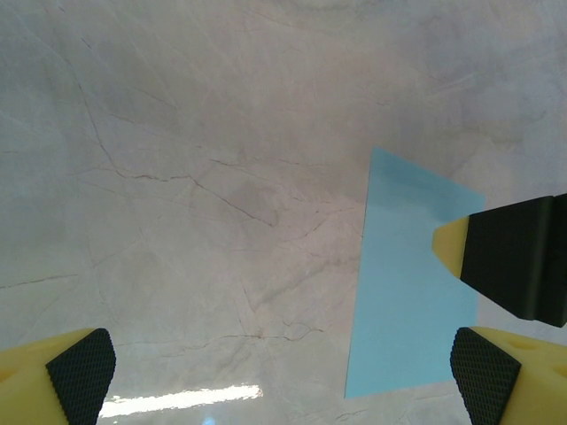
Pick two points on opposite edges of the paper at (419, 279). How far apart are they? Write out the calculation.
True size ≈ 19.0 cm
Edge pixels: (407, 387), (431, 173)
Apparent size = √((431 − 407)² + (387 − 173)²) = 215 px
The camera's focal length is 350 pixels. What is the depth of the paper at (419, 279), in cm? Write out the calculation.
Depth = focal length × true size ÷ apparent size = 350 × 19.0 ÷ 215 = 30.9 cm
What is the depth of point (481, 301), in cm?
37.2
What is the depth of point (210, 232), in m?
0.191
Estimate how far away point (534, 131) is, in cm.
46.8
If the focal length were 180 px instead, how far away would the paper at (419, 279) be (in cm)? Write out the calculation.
Depth = focal length × true size ÷ apparent size = 180 × 19.0 ÷ 215 = 15.9 cm
